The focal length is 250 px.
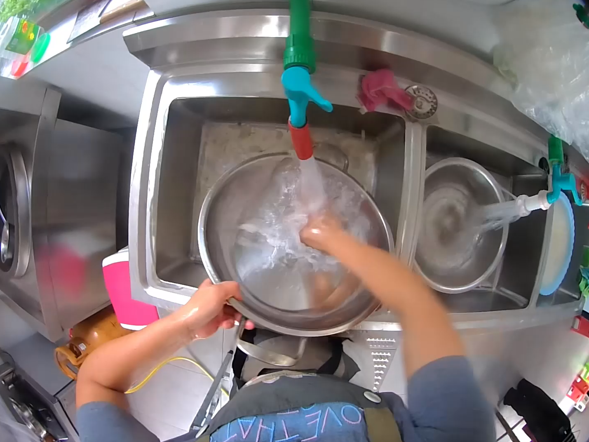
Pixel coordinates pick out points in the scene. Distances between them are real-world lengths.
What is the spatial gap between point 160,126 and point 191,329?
422 millimetres

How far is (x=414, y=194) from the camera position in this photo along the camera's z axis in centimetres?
47.3

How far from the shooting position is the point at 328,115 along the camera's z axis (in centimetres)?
61.2

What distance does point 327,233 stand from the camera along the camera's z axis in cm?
47.1

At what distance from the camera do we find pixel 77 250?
1.798 feet

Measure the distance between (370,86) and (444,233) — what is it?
1.564 feet

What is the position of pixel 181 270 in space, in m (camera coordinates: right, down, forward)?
(-0.252, 0.110, 0.516)

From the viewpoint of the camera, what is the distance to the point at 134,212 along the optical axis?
476 mm

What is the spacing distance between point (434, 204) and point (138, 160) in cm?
77.8

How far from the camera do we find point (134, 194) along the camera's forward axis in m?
0.47

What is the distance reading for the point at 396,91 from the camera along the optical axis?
0.41 m

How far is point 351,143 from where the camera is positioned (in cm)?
64.3

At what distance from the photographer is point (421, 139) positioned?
457 millimetres

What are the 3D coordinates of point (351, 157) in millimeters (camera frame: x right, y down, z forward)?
(152, -167, 645)

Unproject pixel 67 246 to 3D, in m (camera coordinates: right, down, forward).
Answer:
(-0.696, 0.074, 0.543)
